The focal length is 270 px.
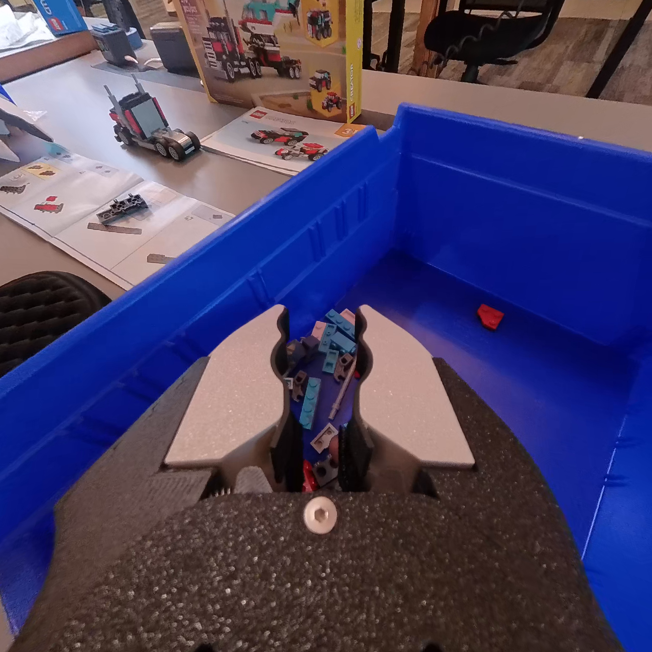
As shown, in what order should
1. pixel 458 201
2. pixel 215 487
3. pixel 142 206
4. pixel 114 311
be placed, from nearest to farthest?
pixel 215 487 < pixel 114 311 < pixel 458 201 < pixel 142 206

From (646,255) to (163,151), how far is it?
0.48 metres

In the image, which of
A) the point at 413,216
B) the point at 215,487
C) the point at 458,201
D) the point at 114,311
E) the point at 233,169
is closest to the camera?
the point at 215,487

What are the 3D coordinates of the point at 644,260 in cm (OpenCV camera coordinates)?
(16.6, -3.4, 14.3)

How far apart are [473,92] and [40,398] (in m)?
0.58

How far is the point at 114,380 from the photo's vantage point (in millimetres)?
108

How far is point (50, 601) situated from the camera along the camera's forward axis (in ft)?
0.14

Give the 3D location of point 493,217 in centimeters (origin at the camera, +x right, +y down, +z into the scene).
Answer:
(10.6, -6.9, 17.4)

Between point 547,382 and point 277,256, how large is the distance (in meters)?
0.18

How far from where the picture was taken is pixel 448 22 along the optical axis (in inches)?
54.94

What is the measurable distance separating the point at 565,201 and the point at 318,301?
5.91 inches

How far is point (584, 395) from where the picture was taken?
16.5cm

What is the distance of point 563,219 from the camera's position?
15.3 centimetres

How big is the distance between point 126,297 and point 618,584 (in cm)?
22.1

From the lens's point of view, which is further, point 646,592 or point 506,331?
point 506,331

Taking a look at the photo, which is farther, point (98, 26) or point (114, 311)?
point (98, 26)

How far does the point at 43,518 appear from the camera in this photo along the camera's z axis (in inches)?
4.30

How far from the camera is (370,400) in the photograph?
78mm

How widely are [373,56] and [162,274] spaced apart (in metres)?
3.03

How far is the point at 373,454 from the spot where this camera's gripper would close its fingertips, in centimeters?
8.5

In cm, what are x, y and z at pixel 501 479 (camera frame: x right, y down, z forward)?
(3.8, 3.4, 6.0)

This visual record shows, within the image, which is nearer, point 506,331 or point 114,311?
point 114,311

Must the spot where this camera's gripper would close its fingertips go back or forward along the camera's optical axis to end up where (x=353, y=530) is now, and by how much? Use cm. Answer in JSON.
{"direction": "back", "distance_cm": 9.6}

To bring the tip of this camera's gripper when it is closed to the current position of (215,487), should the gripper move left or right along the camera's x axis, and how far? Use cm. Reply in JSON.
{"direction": "left", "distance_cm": 2.3}

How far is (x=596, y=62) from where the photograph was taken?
2.14m

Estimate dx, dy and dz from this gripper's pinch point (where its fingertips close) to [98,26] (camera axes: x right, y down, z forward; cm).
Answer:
(-46.6, -60.7, 41.8)

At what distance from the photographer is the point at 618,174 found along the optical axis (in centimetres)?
13.0
